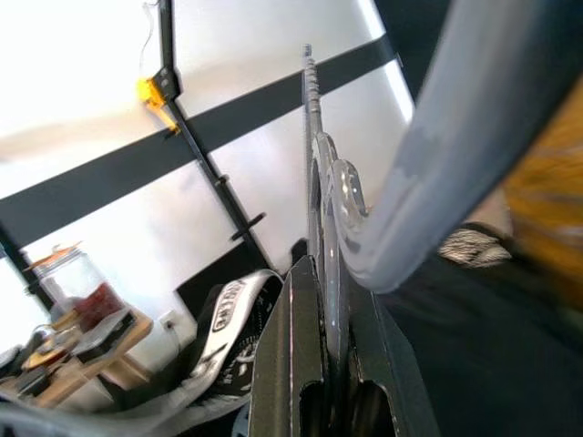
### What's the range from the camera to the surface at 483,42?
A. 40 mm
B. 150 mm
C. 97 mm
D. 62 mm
A

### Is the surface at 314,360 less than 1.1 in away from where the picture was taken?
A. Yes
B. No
B

